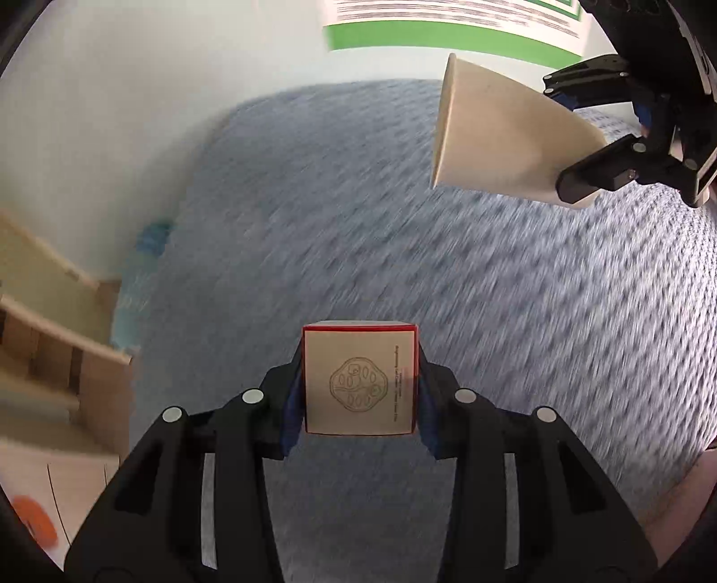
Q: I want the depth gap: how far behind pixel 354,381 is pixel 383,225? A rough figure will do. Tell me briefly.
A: Something like 6 inches.
